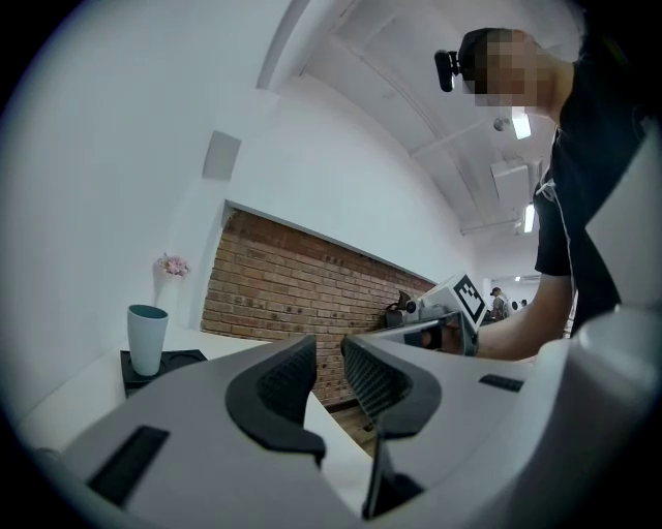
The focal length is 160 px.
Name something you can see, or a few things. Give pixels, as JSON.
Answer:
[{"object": "tray", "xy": [190, 358]}, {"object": "cup", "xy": [146, 338]}]

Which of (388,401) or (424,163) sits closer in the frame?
(388,401)

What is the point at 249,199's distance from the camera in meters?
0.756

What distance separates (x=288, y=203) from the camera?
2.853 feet

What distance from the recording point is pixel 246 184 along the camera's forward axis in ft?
2.447

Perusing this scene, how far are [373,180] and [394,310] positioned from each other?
1.180 metres

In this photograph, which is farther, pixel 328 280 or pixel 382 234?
pixel 382 234

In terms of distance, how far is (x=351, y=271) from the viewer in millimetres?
1251

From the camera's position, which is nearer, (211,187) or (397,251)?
(211,187)

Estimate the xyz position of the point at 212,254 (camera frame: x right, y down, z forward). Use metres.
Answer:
(-0.639, -0.052, 0.738)

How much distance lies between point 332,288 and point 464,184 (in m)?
2.705

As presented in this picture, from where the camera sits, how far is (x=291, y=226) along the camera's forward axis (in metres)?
0.920

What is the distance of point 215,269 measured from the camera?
0.754 m

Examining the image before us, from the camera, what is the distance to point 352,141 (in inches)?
46.74

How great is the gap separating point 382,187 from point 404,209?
0.377 m

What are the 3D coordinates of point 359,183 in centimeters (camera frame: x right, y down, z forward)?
(24.5, -66.1, 117.9)

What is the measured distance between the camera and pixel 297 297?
995 mm

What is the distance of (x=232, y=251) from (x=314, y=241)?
0.542 m
